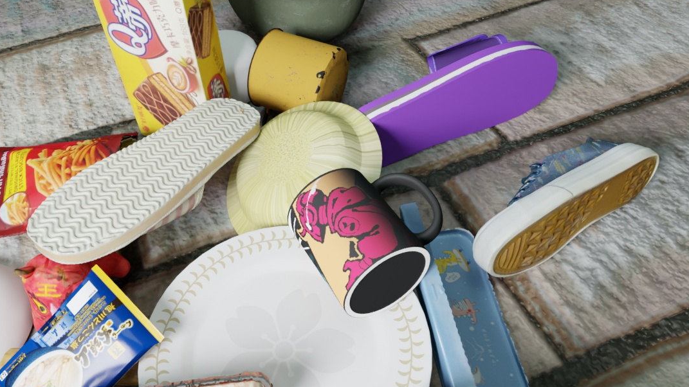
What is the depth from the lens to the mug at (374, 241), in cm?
50.2
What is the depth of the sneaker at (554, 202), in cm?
58.8
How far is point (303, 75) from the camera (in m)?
0.681
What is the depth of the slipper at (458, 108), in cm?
69.4
